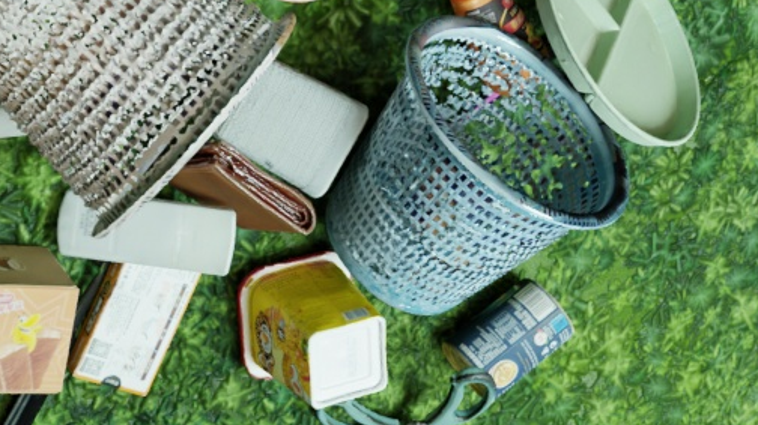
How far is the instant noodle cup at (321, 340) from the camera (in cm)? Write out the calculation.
Opposite edges: (318, 254), (318, 409)
Actual size ≈ 14.0 cm
Size in the image = 409 - 254 = 155 px
Focal length ≈ 1380 px
Depth = focal length · actual size / size in the image = 1380 · 14.0 / 155 = 124.6 cm
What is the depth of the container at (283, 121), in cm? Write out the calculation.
Opposite edges: (243, 95), (347, 158)
Actual size ≈ 10.3 cm
Size in the image = √((347 - 243)² + (158 - 95)²) = 122 px
Depth = focal length · actual size / size in the image = 1380 · 10.3 / 122 = 116.5 cm
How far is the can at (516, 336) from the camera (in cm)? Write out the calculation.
Opposite edges: (454, 368), (548, 293)
Actual size ≈ 11.9 cm
Size in the image = √((548 - 454)² + (368 - 293)²) = 120 px
Depth = focal length · actual size / size in the image = 1380 · 11.9 / 120 = 136.8 cm
